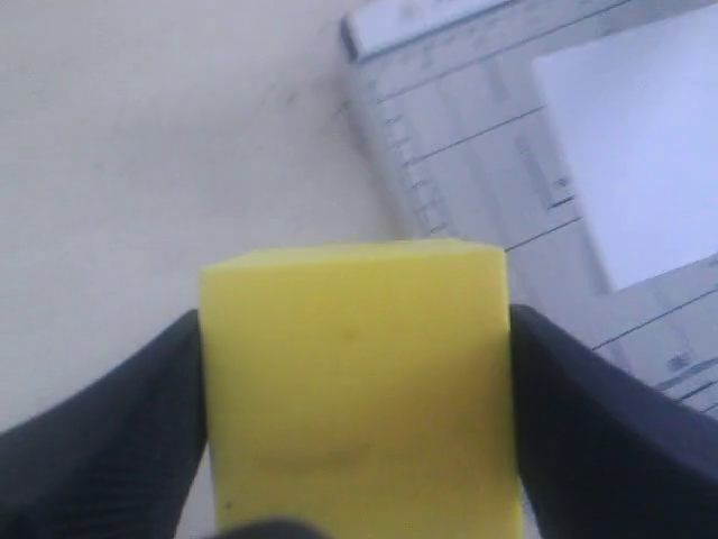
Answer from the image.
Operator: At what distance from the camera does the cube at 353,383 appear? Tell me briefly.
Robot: It's about 107 mm away.
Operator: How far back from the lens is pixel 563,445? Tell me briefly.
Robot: Roughly 93 mm.
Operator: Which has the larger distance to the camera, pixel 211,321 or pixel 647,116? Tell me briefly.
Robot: Pixel 647,116 is farther.
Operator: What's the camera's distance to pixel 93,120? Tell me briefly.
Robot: About 276 mm.
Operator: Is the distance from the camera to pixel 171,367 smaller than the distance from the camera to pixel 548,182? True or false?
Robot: true
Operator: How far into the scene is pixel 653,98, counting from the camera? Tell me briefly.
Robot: Its depth is about 259 mm.
